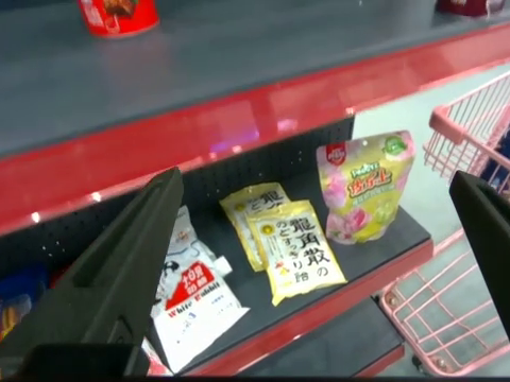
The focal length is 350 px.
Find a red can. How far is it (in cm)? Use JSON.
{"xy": [117, 17], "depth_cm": 31.1}
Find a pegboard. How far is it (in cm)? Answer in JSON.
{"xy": [51, 243], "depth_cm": 59.2}
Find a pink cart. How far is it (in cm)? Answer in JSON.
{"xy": [419, 298], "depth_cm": 109.3}
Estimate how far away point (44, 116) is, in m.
0.227
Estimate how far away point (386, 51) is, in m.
0.289
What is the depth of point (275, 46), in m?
0.294
